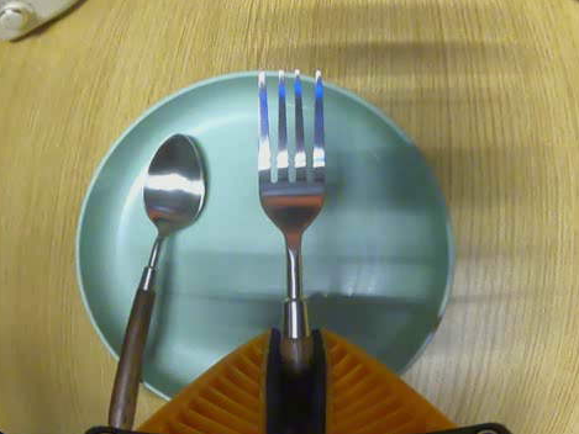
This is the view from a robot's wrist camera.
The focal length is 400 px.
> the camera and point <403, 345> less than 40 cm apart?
yes
